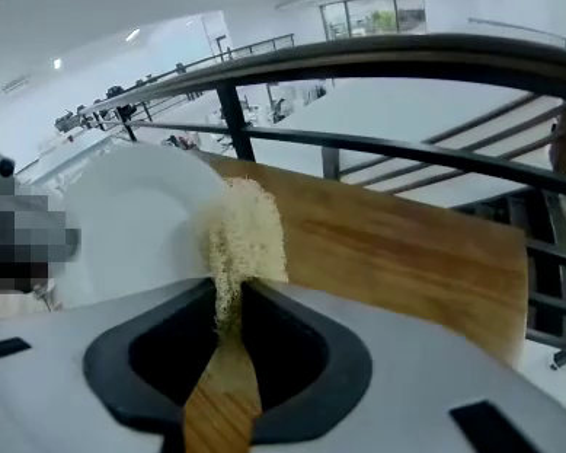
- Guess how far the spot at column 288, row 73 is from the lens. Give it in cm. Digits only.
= 41.7
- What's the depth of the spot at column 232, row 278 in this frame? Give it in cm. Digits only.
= 10.7
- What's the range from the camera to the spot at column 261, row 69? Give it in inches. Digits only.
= 17.1
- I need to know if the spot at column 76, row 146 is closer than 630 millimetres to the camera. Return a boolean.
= false
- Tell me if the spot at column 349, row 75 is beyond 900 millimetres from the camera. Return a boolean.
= false
